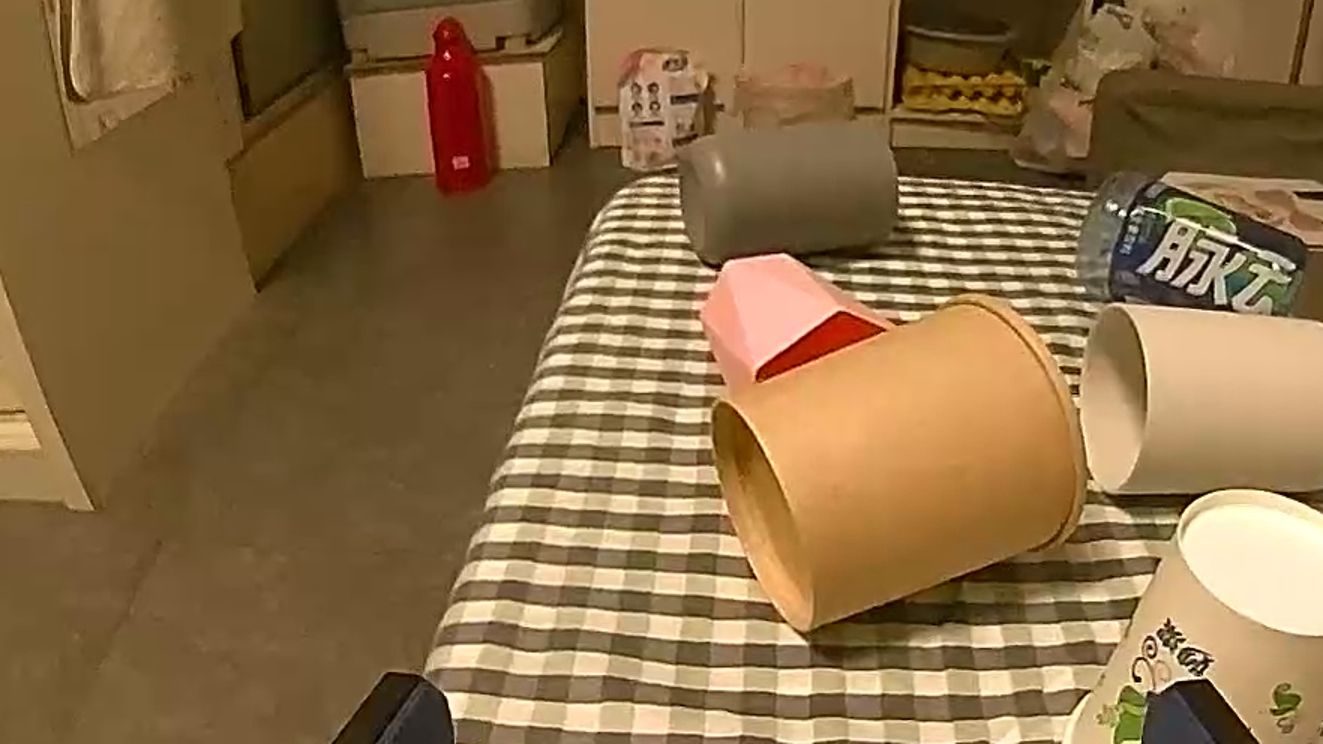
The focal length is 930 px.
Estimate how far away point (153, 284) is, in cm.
112.7
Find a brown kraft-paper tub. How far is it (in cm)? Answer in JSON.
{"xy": [917, 458], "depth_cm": 24.0}
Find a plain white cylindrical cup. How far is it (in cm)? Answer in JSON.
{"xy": [1191, 398], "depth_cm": 29.2}
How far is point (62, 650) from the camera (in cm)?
79.5
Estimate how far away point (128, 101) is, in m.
0.98
